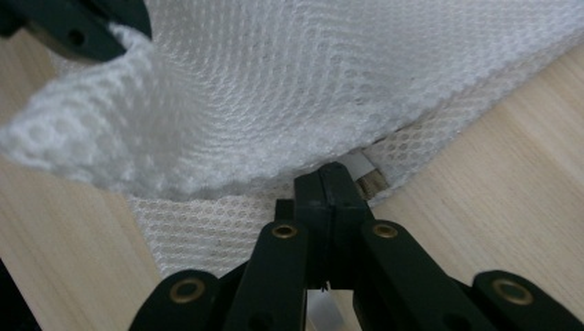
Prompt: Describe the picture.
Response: A black gripper is positioned at a piece of white mesh fabric, with a small pale and brownish item partly visible by its tip, on a light wood-grain surface.

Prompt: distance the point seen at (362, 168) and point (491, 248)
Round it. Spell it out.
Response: Six centimetres

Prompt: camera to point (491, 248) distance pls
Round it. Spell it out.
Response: Eleven centimetres

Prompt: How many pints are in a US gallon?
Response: There are 8 US pints in a US gallon.

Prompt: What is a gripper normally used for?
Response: A gripper is normally used for grasping, holding and moving objects.

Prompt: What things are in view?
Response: A white mesh fabric item, black gripper parts with brass-coloured rings, and a light wood-grain surface are in view.

